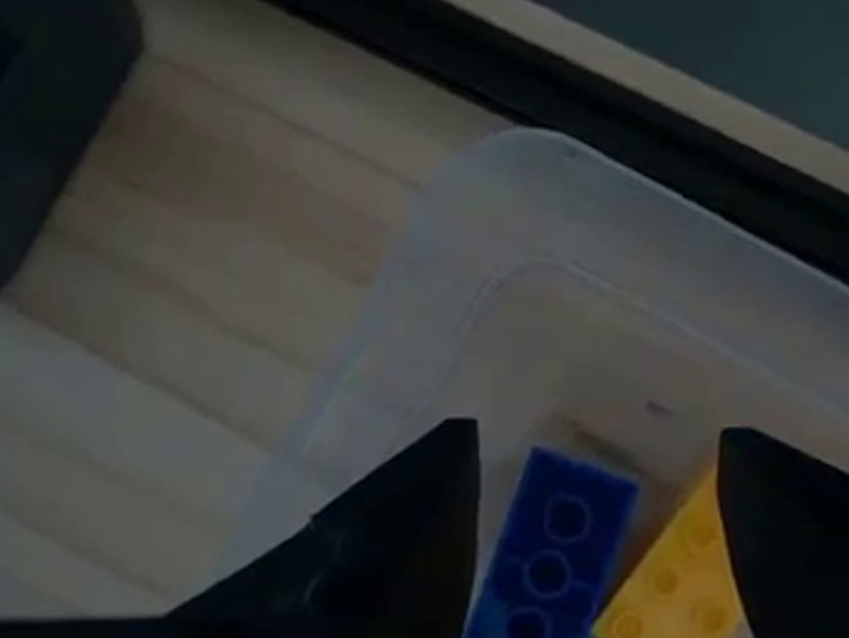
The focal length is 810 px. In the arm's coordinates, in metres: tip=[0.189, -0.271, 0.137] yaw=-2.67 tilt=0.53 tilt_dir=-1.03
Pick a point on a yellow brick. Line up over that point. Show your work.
Yellow brick: at (669, 619)
Going straight down, the gripper lands at: (585, 453)
Gap right in the picture ≈ 0.023 m
Gap up in the picture ≈ -0.045 m
Picture right, in the arm's axes = (cos(yaw), sin(yaw)) = (cos(-2.67), sin(-2.67)) = (-0.891, -0.454)
Picture up, in the arm's axes = (-sin(yaw), cos(yaw)) = (0.454, -0.891)
Move = gap right × picture right + gap up × picture up = 0.023 × (-0.891, -0.454) + (-0.045) × (0.454, -0.891) = (-0.041, 0.030) m
Target = tip + move = (0.189, -0.271) + (-0.041, 0.030) = (0.148, -0.241) m
Distance to move = √((-0.041)² + 0.030²) = 0.051 m
Lined up already (within 0.02 m)? 0.051 ≥ 0.02, so no
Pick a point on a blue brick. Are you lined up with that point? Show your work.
Blue brick: at (569, 510)
Going straight down, the gripper lands at: (585, 453)
Gap right in the picture ≈ -0.005 m
Gap up in the picture ≈ -0.016 m
Picture right, in the arm's axes = (cos(yaw), sin(yaw)) = (cos(-2.67), sin(-2.67)) = (-0.891, -0.454)
Picture up, in the arm's axes = (-sin(yaw), cos(yaw)) = (0.454, -0.891)
Move = gap right × picture right + gap up × picture up = -0.005 × (-0.891, -0.454) + (-0.016) × (0.454, -0.891) = (-0.003, 0.017) m
Target = tip + move = (0.189, -0.271) + (-0.003, 0.017) = (0.186, -0.254) m
Distance to move = √((-0.003)² + 0.017²) = 0.017 m
Lined up (within 0.02 m)? 0.017 < 0.02, so yes
